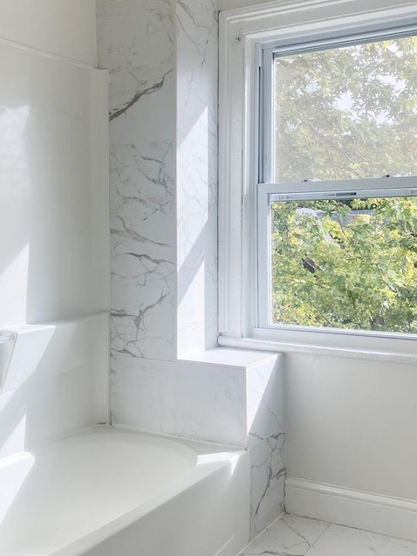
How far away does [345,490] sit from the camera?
8.92ft

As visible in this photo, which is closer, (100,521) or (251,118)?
(100,521)

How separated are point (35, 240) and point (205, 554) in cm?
132

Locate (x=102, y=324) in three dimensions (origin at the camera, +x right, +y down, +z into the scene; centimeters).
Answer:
(-47, 20, 286)

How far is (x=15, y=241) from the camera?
8.07ft

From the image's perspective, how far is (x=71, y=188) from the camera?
2.71 m

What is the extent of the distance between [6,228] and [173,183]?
69cm

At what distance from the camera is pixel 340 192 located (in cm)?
274

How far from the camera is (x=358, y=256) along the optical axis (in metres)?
2.72

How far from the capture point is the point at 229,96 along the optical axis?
2891 millimetres

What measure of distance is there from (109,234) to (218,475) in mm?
1135

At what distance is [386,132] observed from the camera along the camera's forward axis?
264cm

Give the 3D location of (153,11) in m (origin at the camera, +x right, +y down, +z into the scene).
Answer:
(-0.23, -1.11, 2.67)

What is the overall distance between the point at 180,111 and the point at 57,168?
0.56 m

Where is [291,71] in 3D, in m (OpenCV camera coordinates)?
(0.37, -0.92, 2.86)

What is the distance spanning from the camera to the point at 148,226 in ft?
9.00

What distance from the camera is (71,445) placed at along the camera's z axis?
2621mm

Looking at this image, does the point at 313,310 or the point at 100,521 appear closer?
the point at 100,521

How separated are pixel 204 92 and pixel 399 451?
1.71 m

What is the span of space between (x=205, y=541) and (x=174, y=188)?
134cm
